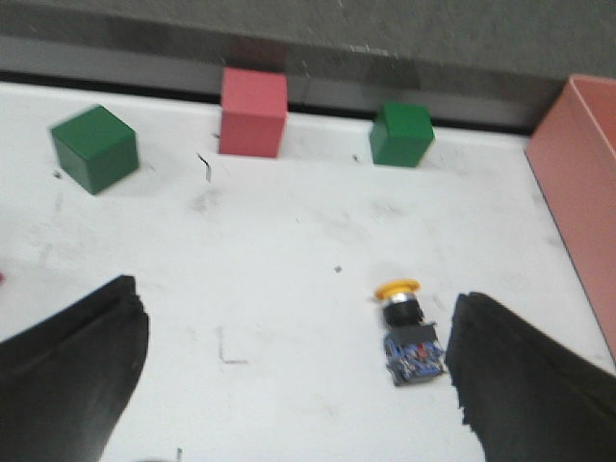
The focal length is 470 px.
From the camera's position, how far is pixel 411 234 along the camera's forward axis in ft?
1.473

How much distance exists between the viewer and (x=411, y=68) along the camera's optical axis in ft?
1.539

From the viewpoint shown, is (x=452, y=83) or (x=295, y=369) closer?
(x=295, y=369)

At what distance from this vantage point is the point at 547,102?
0.517 metres

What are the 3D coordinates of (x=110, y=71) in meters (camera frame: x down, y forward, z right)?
(-0.134, 0.463, -0.193)

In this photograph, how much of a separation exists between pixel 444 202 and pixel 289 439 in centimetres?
27.3

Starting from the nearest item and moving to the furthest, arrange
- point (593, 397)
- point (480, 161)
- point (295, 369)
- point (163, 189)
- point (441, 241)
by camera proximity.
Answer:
point (593, 397), point (295, 369), point (163, 189), point (441, 241), point (480, 161)

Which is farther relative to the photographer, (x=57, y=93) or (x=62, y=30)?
(x=57, y=93)

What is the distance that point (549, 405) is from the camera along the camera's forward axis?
7.4 centimetres

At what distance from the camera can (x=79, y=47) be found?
1.435 ft

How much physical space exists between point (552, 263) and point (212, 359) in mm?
333

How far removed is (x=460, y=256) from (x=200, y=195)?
0.247 metres

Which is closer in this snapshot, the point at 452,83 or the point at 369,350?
the point at 369,350

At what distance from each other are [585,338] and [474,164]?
8.01 inches

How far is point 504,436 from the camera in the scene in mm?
86

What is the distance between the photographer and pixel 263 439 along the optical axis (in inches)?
12.56

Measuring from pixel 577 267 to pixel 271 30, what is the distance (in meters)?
0.366

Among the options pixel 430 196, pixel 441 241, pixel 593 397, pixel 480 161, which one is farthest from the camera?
pixel 480 161

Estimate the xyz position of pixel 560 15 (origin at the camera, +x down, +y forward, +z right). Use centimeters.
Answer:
(-23.5, 57.7, 30.5)

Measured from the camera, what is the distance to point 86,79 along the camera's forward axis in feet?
1.543

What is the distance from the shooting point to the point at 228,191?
1.429 ft

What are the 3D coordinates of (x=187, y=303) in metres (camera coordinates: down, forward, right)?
(0.072, 0.364, -0.094)

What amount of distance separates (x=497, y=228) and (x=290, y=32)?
0.278 meters
